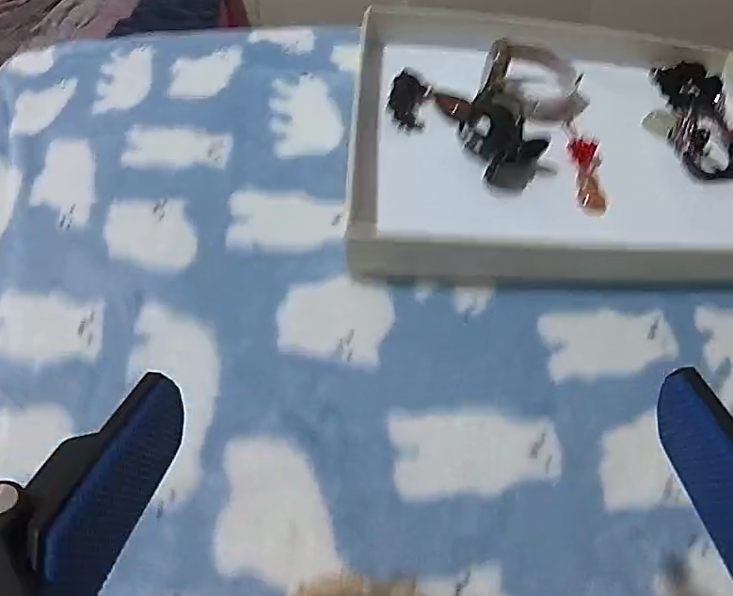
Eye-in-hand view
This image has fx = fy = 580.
What's the range from the camera to the spot at (108, 10)? (Unit: cm) Format: JSON
=> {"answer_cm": 88.5}
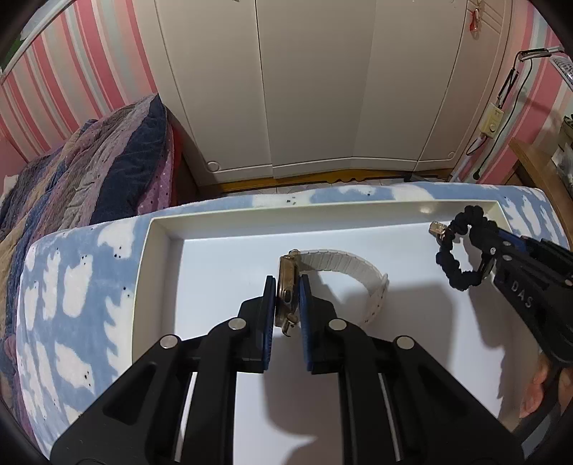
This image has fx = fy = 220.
What's the range from the camera to the spot at (331, 182)? (Unit: cm) Format: JSON
=> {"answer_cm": 116.5}
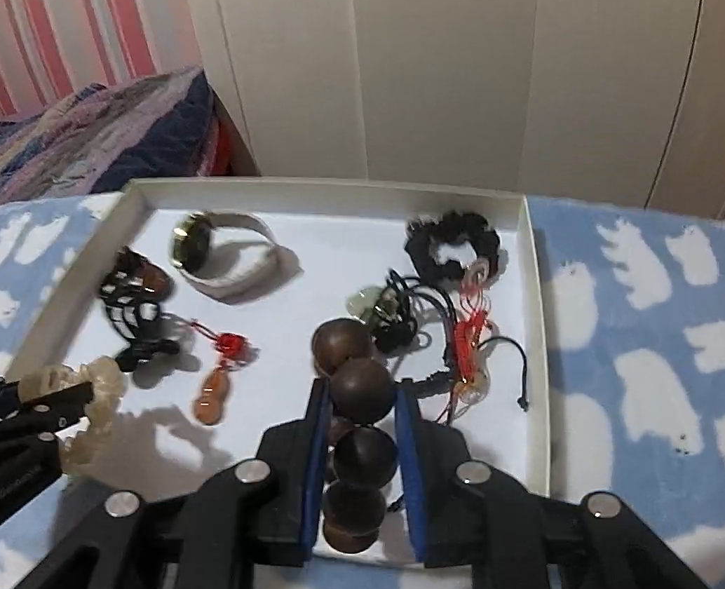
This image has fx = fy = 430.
What's the range from the camera to the spot at (18, 91)? (Unit: cm) Format: JSON
=> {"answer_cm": 153.2}
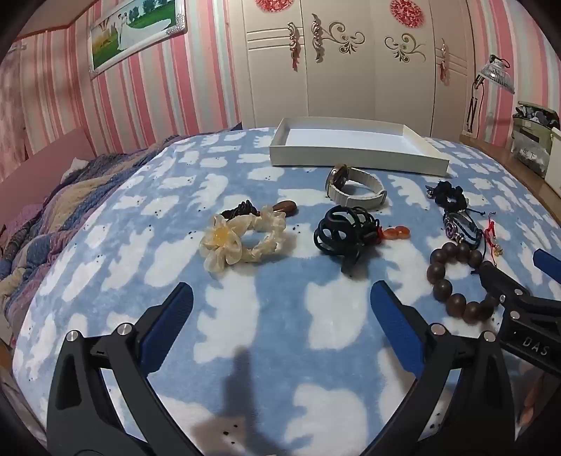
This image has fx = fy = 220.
What's the range from the camera to the spot at (293, 139)? (Unit: cm) Format: JSON
=> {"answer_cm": 46.1}
